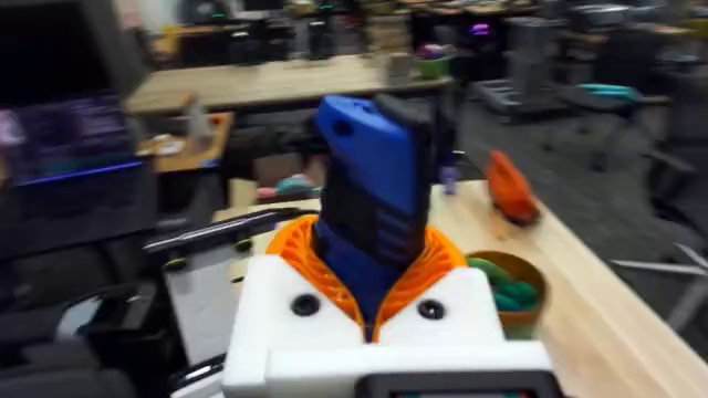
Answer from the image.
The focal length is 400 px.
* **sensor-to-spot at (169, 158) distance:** 1.47 m
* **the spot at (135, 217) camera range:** 0.99 m
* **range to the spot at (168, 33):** 4.06 m
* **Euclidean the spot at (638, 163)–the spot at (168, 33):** 4.29 m
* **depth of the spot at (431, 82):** 2.23 m
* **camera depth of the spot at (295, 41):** 4.39 m
